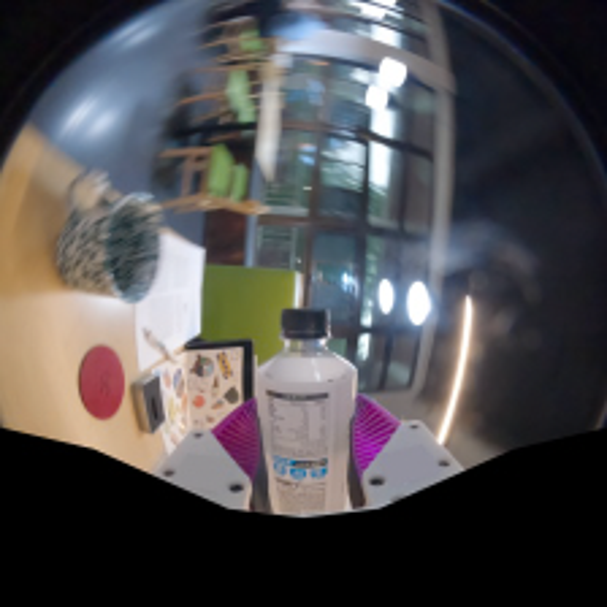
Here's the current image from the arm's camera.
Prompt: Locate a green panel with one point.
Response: <253, 304>

